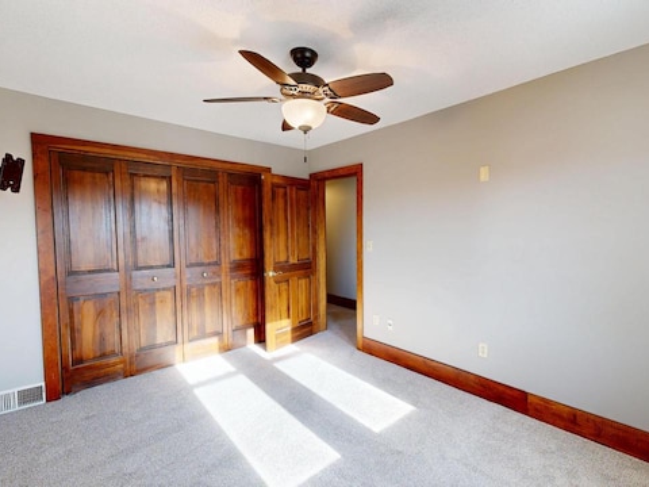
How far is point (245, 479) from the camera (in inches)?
72.5

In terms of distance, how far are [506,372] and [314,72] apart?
269cm

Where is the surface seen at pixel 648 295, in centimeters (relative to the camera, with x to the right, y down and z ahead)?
(196, 32, 167)

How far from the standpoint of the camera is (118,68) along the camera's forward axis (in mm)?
2304

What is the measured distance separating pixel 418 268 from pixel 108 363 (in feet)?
9.87

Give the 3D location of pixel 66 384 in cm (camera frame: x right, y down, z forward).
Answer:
(-213, 119, 296)

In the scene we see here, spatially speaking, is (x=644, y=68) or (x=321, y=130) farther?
(x=321, y=130)

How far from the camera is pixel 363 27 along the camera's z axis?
1676 millimetres

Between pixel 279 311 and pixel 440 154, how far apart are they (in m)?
2.51

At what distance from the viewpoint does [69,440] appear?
2327mm

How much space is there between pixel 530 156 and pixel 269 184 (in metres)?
2.70

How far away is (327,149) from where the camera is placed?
4.03 m

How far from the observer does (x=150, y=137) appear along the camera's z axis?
3.29 meters

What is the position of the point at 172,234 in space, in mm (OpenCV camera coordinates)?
(-1512, -90, 3448)

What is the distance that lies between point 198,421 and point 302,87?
2.40 metres

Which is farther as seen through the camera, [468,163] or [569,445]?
[468,163]

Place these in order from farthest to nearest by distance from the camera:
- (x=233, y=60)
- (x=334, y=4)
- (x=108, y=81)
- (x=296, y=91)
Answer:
(x=108, y=81), (x=233, y=60), (x=296, y=91), (x=334, y=4)

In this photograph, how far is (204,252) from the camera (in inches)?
143

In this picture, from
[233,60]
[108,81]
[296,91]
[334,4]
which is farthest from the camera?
[108,81]

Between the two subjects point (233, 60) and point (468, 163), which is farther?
point (468, 163)

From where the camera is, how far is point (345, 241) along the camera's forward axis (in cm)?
568

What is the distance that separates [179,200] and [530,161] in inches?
129

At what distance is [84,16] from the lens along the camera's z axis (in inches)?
69.7
